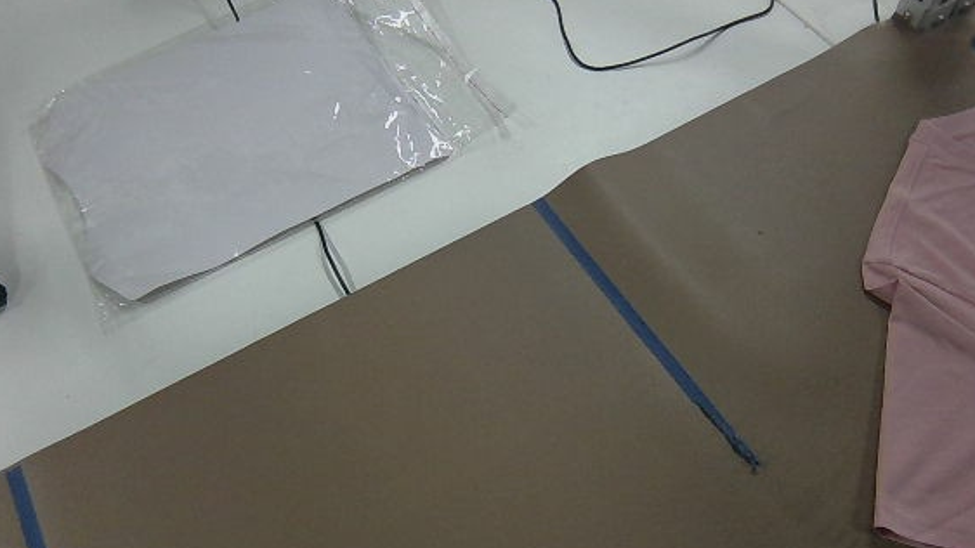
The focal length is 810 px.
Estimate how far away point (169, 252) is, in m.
0.73
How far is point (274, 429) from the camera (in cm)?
52.7
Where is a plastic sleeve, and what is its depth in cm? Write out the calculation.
Pixel: (250, 136)
Opposite edges: (73, 208), (444, 33)
Apparent span = √((444 − 73)² + (208 − 33)²) = 410 px
Physical span ≈ 41.0 cm
Distance = focal length × physical span / apparent span = 810 × 41.0 / 410 = 81.0 cm
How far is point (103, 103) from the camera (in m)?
0.83
